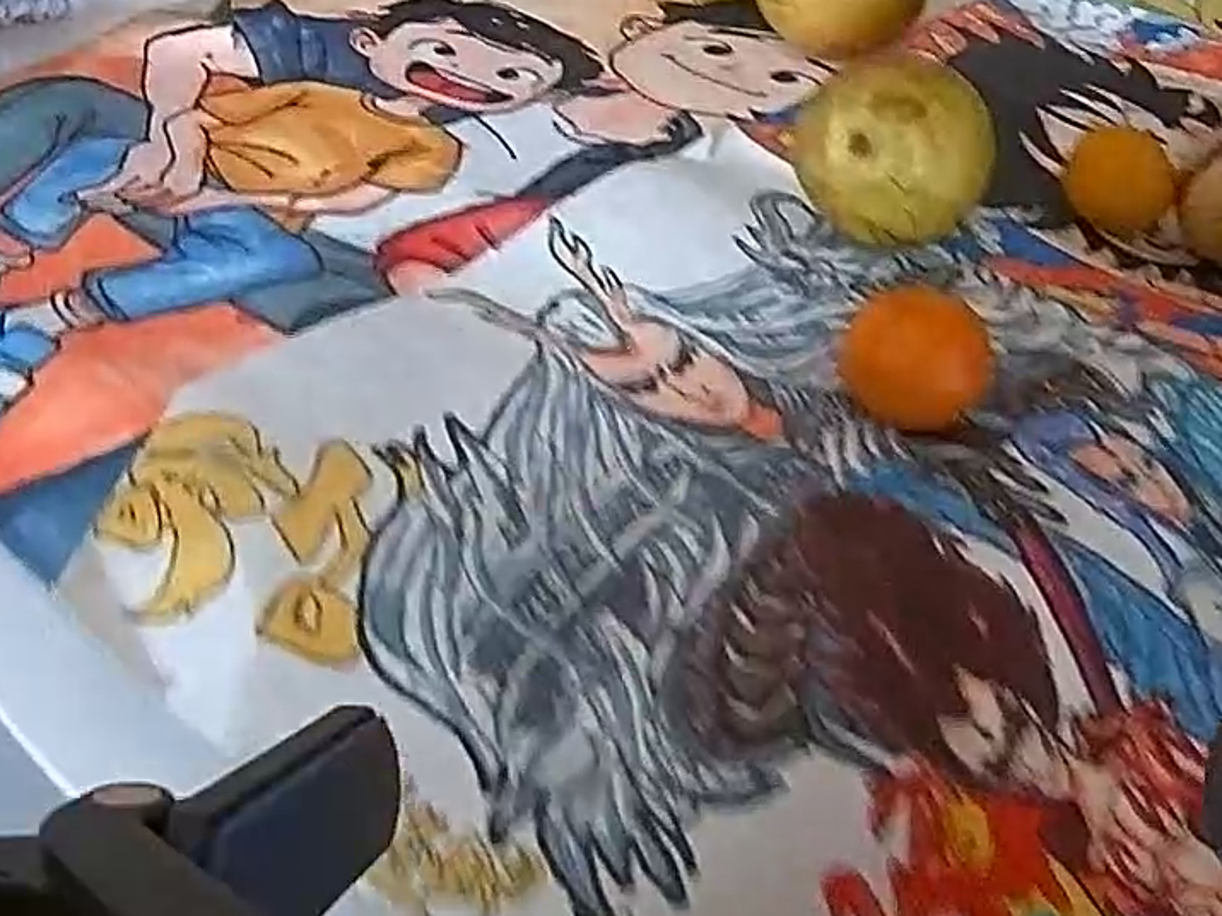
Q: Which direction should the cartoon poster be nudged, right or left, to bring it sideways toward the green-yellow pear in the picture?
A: Right.
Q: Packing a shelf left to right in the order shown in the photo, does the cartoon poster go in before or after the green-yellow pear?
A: Before.
